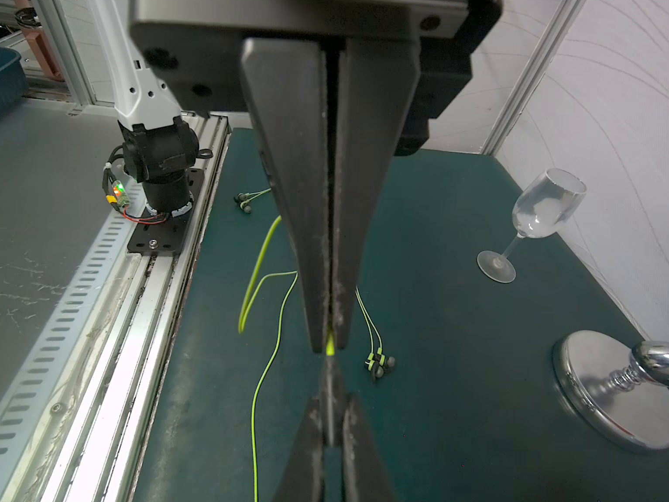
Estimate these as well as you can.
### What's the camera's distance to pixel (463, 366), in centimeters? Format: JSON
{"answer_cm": 42.1}

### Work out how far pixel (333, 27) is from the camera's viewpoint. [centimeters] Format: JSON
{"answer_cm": 8.0}

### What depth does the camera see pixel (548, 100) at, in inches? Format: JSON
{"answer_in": 28.1}

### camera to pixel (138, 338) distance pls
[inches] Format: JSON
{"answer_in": 13.5}

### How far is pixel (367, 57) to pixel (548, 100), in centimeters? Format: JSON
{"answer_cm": 85.5}

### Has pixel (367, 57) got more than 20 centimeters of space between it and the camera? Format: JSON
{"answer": false}

